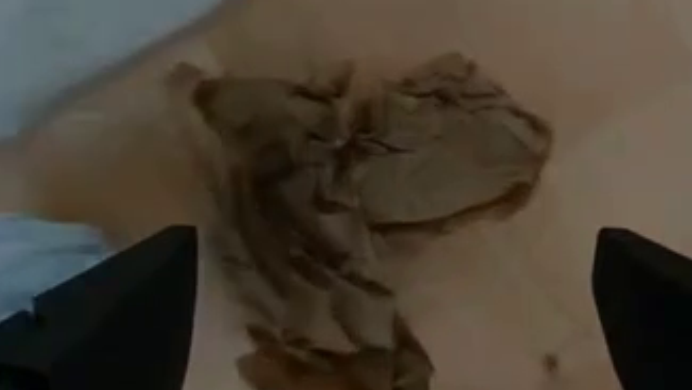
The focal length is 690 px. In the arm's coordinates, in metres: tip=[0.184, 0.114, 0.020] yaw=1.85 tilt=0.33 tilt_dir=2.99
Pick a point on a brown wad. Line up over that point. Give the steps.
Brown wad: at (356, 205)
Spot straight below the gripper: (376, 234)
Error right in the picture ~ -0.003 m
Error up in the picture ~ 0.006 m
Picture right, in the arm's axes = (cos(yaw), sin(yaw)) = (cos(1.85), sin(1.85)) = (-0.276, 0.961)
Picture up, in the arm's axes = (-sin(yaw), cos(yaw)) = (-0.961, -0.276)
Move = error right * picture right + error up * picture up = -0.003 * (-0.276, 0.961) + 0.006 * (-0.961, -0.276) = (-0.005, -0.005) m
Goal = tip + move = (0.184, 0.114) + (-0.005, -0.005) = (0.179, 0.109) m
Length of the move = sqrt((-0.005)**2 + (-0.005)**2) = 0.007 m
Lined up before the move (within 0.02 m)? 0.007 < 0.02, so yes
